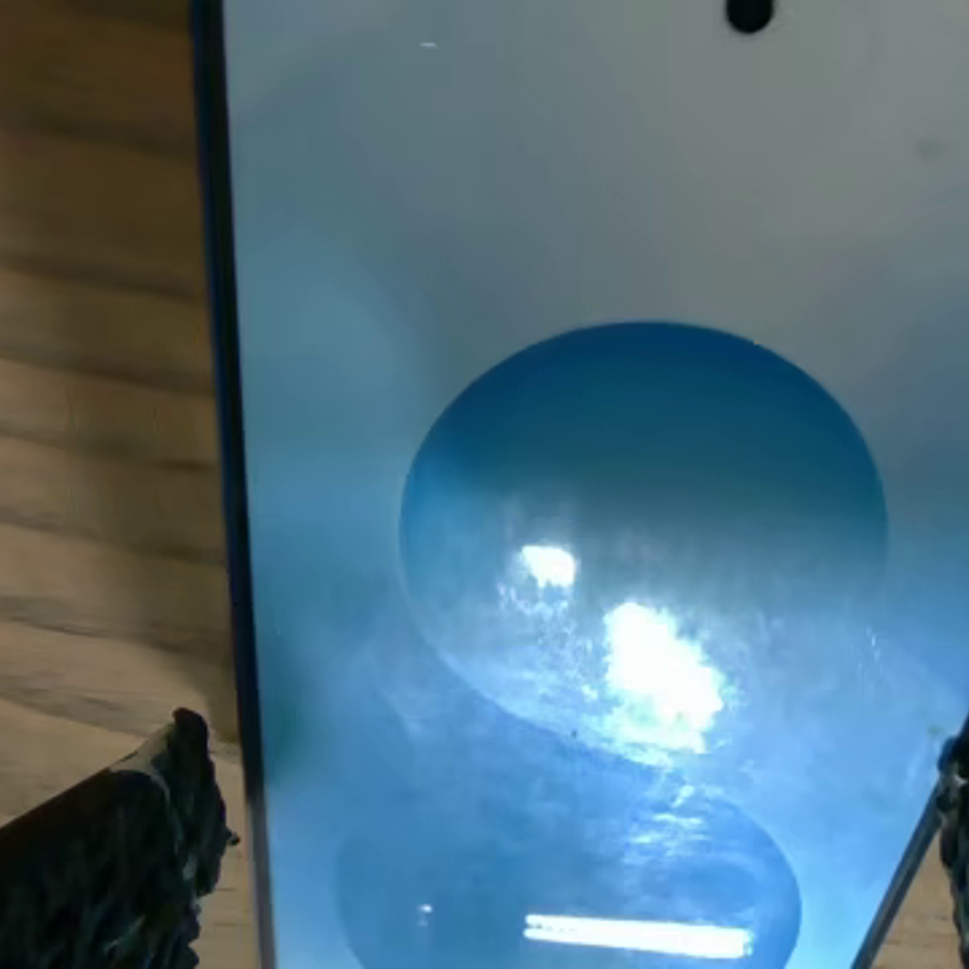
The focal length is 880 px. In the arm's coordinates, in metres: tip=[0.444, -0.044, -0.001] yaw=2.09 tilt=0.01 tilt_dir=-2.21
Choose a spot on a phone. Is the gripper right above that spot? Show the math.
Phone: at (703, 278)
Where the gripper would land: (579, 794)
Gap right in the picture ≈ 0.010 m
Gap up in the picture ≈ 0.056 m
Picture right, in the arm's axes = (cos(yaw), sin(yaw)) = (cos(2.09), sin(2.09)) = (-0.496, 0.868)
Picture up, in the arm's axes = (-sin(yaw), cos(yaw)) = (-0.868, -0.496)
Move = gap right * picture right + gap up * picture up = 0.010 * (-0.496, 0.868) + 0.056 * (-0.868, -0.496) = (-0.054, -0.019) m
New position = tip + move = (0.444, -0.044) + (-0.054, -0.019) = (0.390, -0.063) m
Length of the move = sqrt((-0.054)^2 + (-0.019)^2) = 0.057 m
Lined up (within 0.02 m)? 0.057 >= 0.02, so no
